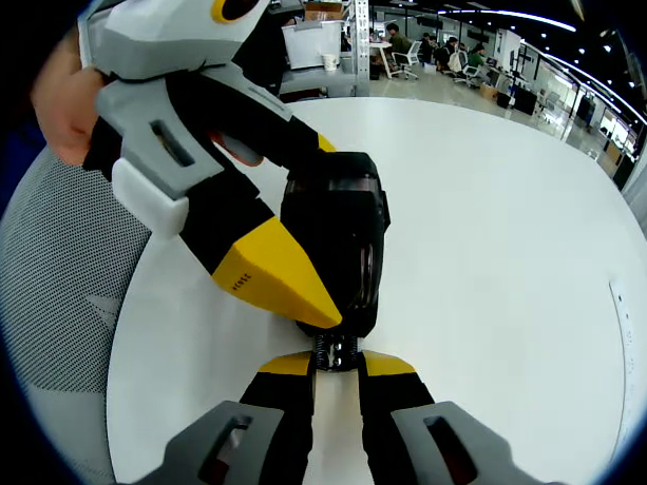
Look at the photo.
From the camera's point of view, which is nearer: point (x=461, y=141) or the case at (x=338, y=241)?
the case at (x=338, y=241)
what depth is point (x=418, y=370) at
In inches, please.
about 4.3 in
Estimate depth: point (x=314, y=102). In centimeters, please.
about 38.4 cm
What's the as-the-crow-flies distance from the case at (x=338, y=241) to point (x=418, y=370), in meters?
about 0.096 m
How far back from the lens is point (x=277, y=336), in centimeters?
about 13.3 cm
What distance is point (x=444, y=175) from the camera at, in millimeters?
about 212 mm
